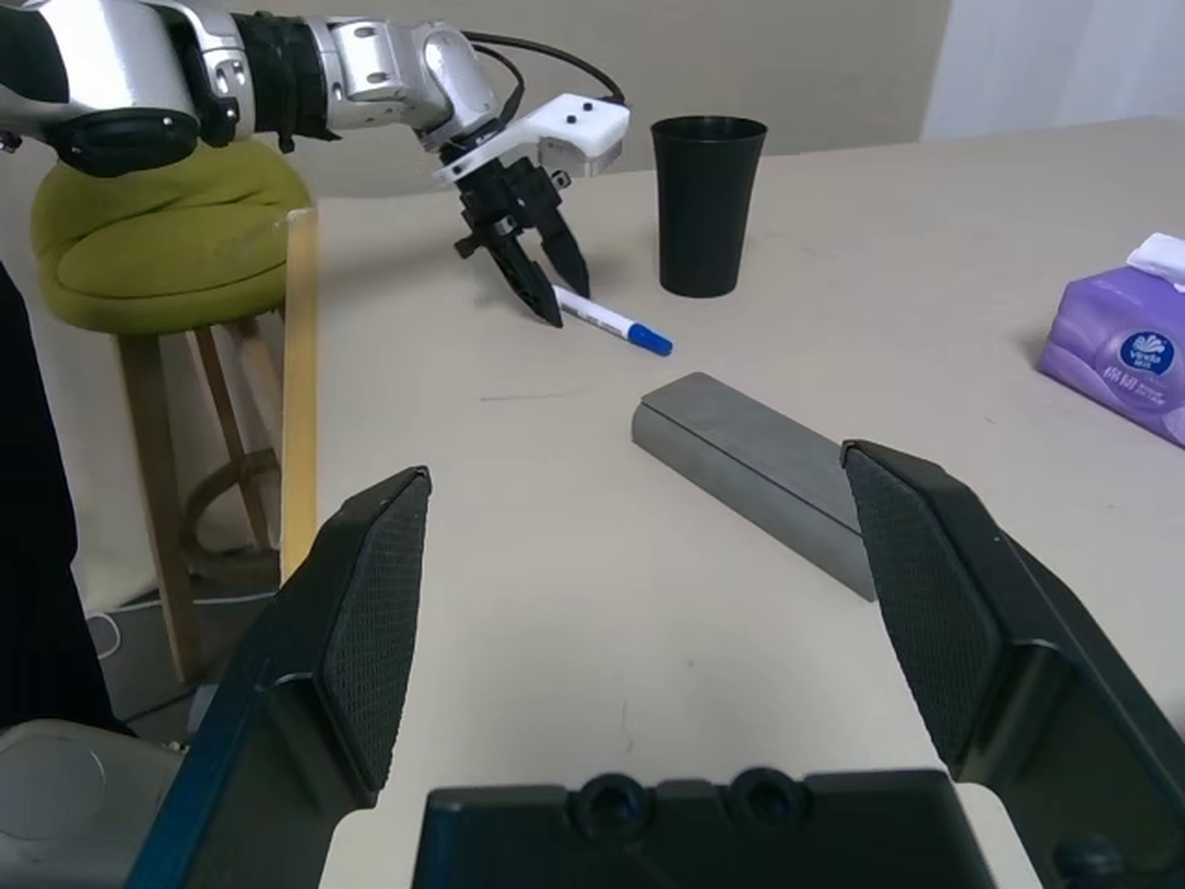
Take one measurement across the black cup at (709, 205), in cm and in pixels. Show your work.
True size: about 13.1 cm
Opposite edges: (709, 117), (709, 295)
Apparent size = 295 - 117 = 178 px
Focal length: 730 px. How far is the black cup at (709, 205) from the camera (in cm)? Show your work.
Depth = focal length * true size / apparent size = 730 * 13.1 / 178 = 53.7 cm
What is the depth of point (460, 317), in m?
0.546
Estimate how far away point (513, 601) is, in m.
0.317
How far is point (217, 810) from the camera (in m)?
0.065
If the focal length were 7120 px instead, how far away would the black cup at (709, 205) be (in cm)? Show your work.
Depth = focal length * true size / apparent size = 7120 * 13.1 / 178 = 524.0 cm
